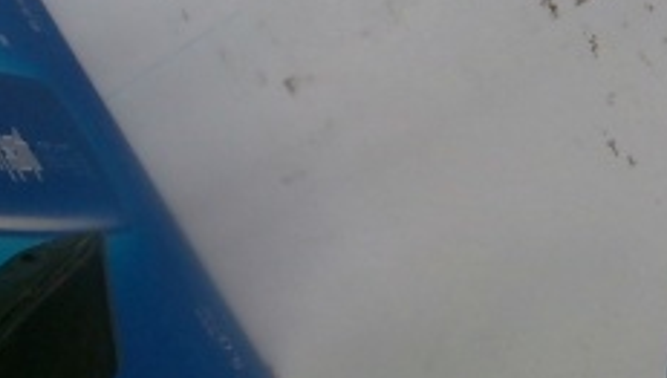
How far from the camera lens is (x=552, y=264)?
0.28 metres

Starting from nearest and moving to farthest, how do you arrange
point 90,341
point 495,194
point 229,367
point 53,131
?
point 90,341 → point 53,131 → point 229,367 → point 495,194

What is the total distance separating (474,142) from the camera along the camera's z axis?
283 millimetres

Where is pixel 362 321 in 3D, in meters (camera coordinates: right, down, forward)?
(0.014, 0.062, 0.293)

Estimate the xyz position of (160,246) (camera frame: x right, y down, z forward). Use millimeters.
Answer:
(-73, 24, 263)

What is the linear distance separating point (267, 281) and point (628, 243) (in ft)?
0.54

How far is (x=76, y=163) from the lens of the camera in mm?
235

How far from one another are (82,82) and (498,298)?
21.4 cm

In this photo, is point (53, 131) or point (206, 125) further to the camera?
point (206, 125)

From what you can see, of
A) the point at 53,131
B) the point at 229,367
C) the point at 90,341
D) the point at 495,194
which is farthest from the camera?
the point at 495,194

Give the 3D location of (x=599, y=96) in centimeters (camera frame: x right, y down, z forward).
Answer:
(11.6, -4.0, 27.6)

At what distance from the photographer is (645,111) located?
0.900 feet

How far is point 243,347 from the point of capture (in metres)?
0.29

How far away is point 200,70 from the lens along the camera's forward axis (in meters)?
0.29

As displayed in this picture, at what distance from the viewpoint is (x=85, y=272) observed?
0.09 meters

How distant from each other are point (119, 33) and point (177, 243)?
0.10m

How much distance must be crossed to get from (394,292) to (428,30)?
0.12m

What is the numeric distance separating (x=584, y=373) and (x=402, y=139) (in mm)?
135

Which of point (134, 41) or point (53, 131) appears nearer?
point (53, 131)

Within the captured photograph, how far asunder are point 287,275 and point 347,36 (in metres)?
0.11

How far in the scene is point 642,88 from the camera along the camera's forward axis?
10.79 inches

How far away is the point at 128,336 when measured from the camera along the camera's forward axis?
0.20 metres

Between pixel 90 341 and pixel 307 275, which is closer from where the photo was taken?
pixel 90 341
